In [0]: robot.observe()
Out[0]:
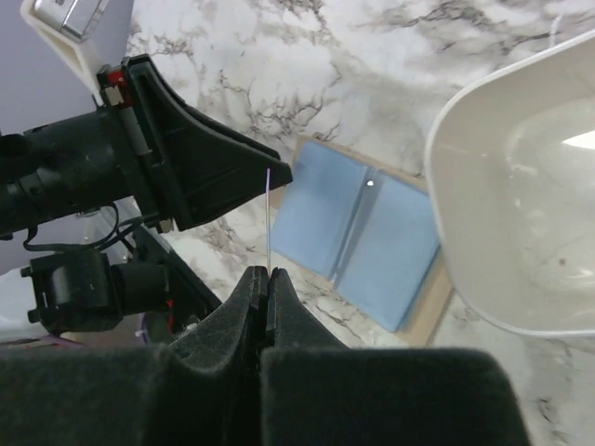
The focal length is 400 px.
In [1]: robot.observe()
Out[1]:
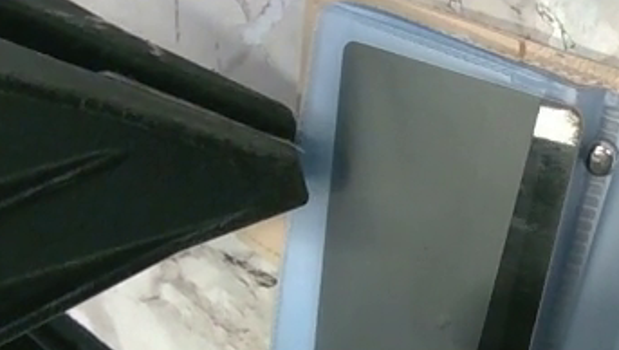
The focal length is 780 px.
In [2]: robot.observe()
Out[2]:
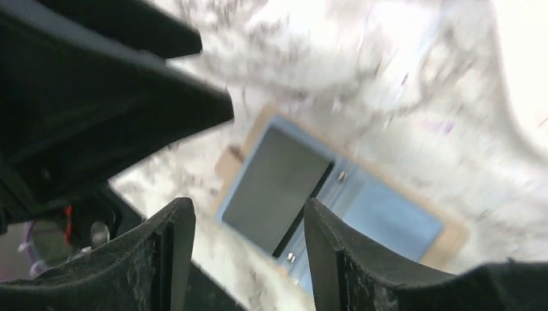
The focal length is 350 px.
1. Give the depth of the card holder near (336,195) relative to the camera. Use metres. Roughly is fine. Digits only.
0.24
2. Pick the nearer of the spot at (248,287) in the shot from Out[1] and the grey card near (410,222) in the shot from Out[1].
grey card near (410,222) in the shot from Out[1]
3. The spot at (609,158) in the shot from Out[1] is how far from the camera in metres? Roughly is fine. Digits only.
0.14
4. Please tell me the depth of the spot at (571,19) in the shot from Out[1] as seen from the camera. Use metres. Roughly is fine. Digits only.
0.14
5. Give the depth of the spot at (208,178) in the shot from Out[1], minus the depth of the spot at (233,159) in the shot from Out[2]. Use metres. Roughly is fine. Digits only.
-0.11
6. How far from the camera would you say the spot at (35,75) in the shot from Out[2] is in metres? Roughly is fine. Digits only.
0.10
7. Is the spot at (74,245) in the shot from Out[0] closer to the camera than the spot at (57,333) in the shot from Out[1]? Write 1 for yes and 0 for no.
0
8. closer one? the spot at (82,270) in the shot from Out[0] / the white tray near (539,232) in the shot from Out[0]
white tray near (539,232) in the shot from Out[0]
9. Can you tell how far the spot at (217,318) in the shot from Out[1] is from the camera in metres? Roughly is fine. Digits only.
0.25
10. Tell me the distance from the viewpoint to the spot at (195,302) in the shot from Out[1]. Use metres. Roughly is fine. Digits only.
0.25
